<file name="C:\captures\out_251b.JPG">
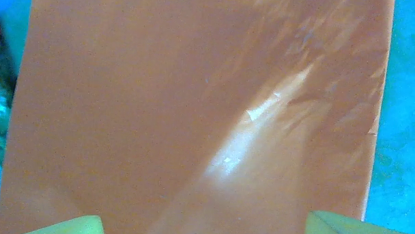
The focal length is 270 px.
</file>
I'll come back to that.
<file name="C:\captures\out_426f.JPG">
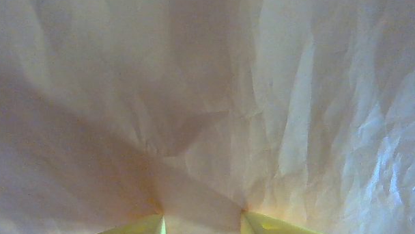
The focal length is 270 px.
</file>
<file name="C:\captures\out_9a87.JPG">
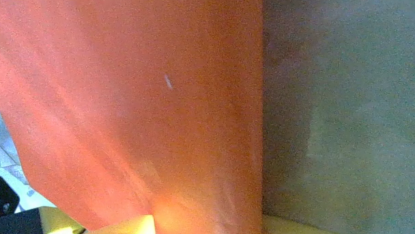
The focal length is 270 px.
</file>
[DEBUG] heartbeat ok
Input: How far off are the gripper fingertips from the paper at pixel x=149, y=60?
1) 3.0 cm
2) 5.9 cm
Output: 2) 5.9 cm
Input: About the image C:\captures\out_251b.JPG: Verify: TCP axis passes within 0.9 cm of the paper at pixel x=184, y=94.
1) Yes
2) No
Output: 2) No
